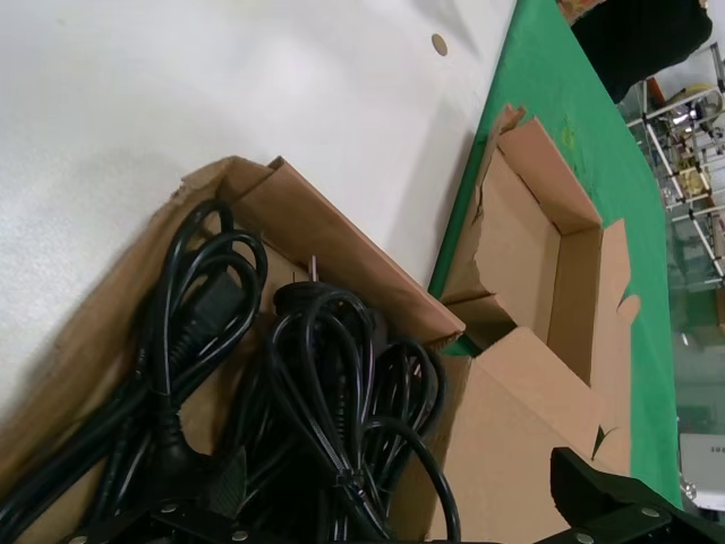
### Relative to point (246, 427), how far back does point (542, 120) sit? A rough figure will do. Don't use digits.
Thirty-nine centimetres

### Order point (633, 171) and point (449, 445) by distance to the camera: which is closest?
Point (449, 445)

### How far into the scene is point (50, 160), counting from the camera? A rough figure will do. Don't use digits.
Twenty-one centimetres

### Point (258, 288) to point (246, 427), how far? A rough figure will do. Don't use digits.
Seven centimetres

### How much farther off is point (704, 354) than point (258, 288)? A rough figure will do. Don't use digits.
Three hundred fifty-four centimetres

